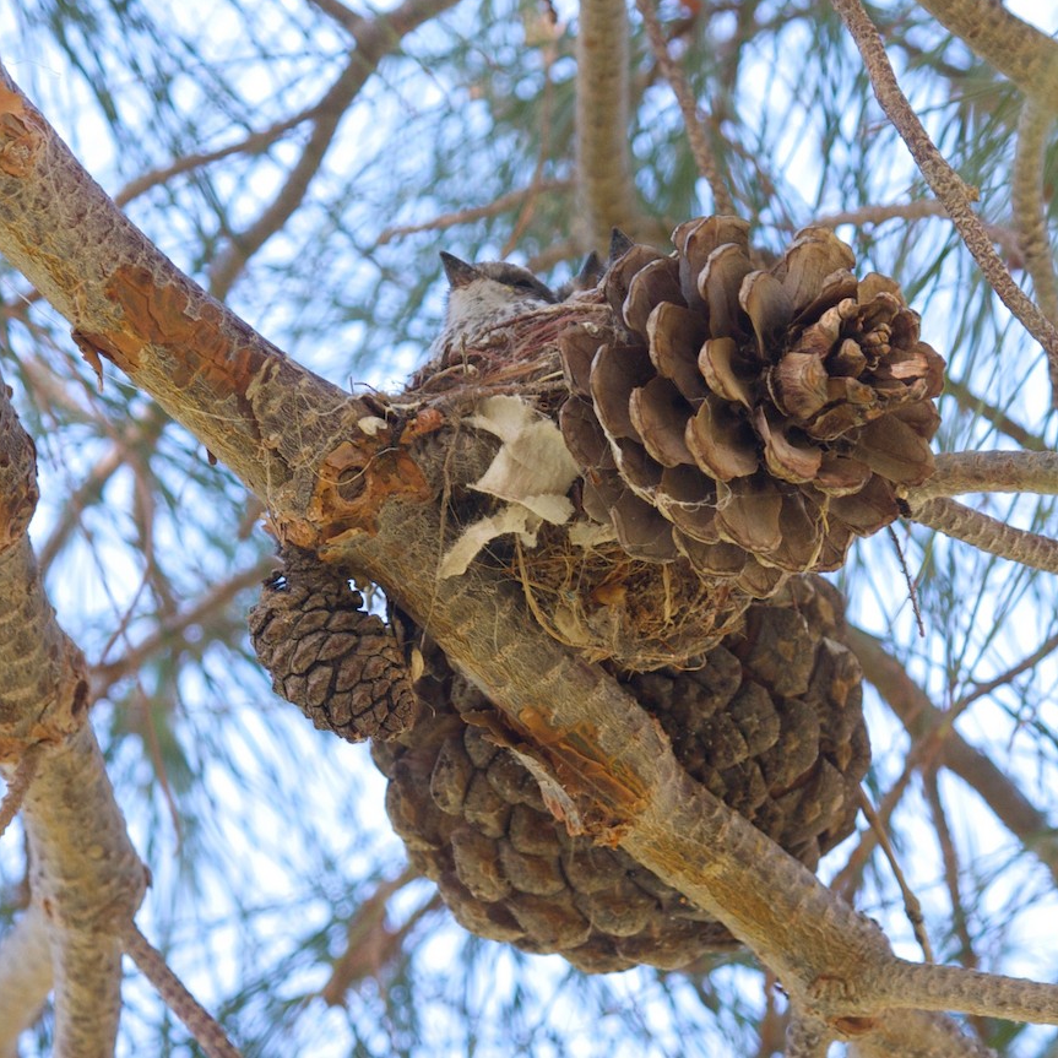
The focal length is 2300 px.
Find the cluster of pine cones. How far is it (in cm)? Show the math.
Location: (685, 495)
Edge pixels: (462, 918), (851, 254)
Span in the image = √((851 - 462)² + (918 - 254)²) = 770 px
Actual span ≈ 15.1 cm
Distance from the camera = focal length · actual span / span in the image = 2300 · 15.1 / 770 = 45.1 cm
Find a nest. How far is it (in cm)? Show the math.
Location: (623, 602)
Edge pixels: (514, 570), (732, 631)
Span in the image = √((732 - 514)² + (631 - 570)²) = 226 px
Actual span ≈ 4.7 cm
Distance from the camera = focal length · actual span / span in the image = 2300 · 4.7 / 226 = 47.8 cm
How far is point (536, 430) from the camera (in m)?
0.462
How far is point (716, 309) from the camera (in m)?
0.433
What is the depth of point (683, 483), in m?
0.429
